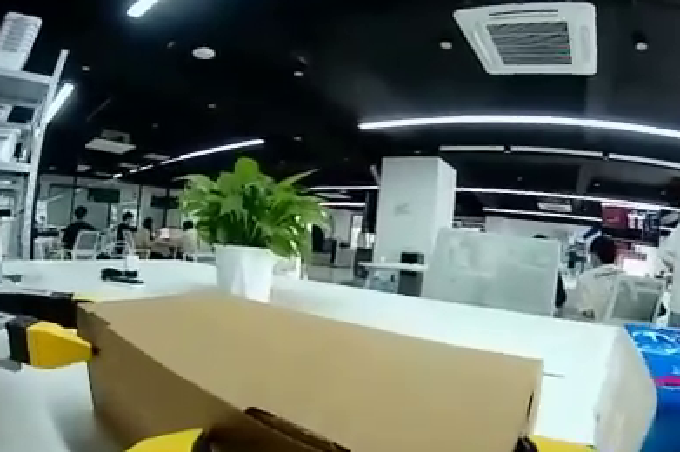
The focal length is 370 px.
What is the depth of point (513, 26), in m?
1.887
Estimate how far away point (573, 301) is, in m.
2.458
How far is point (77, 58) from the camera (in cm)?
246.4
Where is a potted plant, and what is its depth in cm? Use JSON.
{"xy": [254, 216], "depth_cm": 79.9}
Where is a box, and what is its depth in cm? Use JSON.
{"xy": [366, 440], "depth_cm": 10.0}
